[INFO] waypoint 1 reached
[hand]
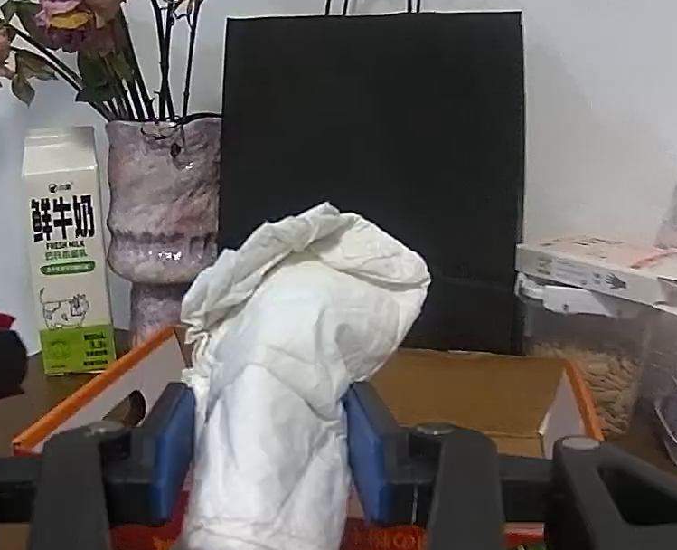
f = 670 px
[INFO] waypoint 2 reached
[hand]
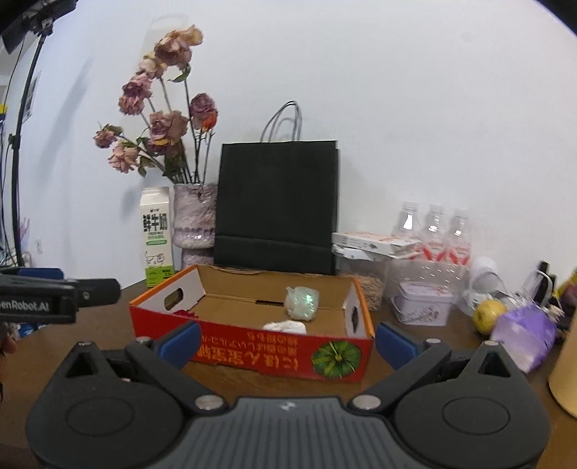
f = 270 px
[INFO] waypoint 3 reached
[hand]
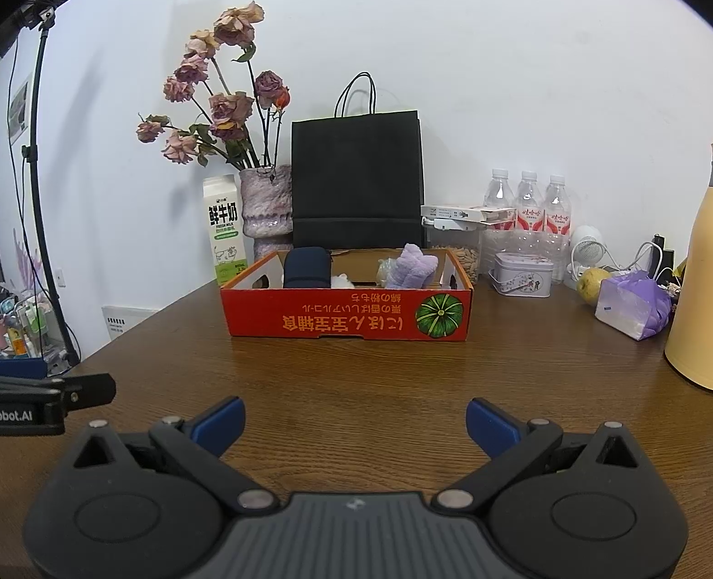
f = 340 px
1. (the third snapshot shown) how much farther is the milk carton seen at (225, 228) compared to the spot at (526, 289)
about 4.3 inches
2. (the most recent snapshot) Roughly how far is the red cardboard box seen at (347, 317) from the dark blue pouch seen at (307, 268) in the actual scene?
about 4.6 inches
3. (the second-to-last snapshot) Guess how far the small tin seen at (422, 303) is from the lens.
about 17.9 inches
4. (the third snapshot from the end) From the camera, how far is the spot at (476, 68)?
about 18.5 inches
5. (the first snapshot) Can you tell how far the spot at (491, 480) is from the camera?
about 3.3 inches
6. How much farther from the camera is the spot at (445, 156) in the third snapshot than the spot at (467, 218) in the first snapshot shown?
6.3 inches
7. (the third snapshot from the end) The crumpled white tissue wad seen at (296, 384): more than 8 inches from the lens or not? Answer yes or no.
no
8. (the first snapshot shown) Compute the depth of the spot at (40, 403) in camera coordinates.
about 21.8 inches
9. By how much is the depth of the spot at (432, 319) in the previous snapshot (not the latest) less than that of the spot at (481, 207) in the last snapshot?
4.1 inches
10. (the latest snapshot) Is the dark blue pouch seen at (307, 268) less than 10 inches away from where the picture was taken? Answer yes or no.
no
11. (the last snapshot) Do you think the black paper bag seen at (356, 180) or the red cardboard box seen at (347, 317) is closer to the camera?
the red cardboard box
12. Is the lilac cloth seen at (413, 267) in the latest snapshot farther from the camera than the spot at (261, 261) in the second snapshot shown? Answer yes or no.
no
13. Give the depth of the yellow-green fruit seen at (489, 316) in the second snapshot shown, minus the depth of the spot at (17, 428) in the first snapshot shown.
-5.0 inches
